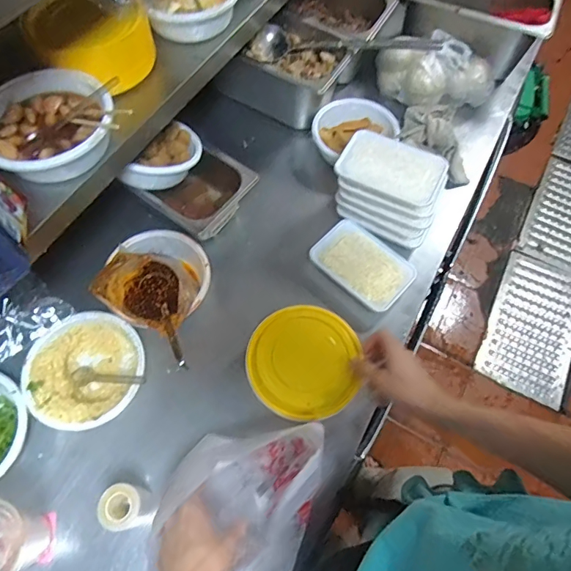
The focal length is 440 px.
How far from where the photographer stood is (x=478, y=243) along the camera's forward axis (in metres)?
1.768

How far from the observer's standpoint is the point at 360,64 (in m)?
0.958

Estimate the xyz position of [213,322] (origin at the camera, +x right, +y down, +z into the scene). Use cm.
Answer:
(-12.6, 6.5, 76.5)

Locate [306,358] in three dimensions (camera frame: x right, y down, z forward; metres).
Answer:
(0.029, 0.106, 0.647)

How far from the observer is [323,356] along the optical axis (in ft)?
2.140

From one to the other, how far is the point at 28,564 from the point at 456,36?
1.145 meters

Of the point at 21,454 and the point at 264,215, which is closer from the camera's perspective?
the point at 21,454

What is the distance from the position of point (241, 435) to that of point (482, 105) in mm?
830

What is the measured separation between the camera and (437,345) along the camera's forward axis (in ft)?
5.196

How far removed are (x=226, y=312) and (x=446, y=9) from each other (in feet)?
2.444

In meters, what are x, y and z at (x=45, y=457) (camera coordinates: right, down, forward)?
(-0.340, 0.243, 0.621)

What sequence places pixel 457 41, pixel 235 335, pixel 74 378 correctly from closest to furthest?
pixel 74 378
pixel 235 335
pixel 457 41

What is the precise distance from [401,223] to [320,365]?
0.286 m

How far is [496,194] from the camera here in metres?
1.829

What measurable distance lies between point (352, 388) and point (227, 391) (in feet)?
0.718

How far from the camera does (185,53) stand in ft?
2.243

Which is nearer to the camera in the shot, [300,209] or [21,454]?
[21,454]

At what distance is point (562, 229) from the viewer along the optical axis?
5.974 feet

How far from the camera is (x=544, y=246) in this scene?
178.6cm

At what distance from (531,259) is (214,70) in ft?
4.949

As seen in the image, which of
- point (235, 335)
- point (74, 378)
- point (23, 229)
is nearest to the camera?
point (23, 229)

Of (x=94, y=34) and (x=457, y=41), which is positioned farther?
(x=457, y=41)

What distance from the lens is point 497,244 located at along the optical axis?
5.847 ft
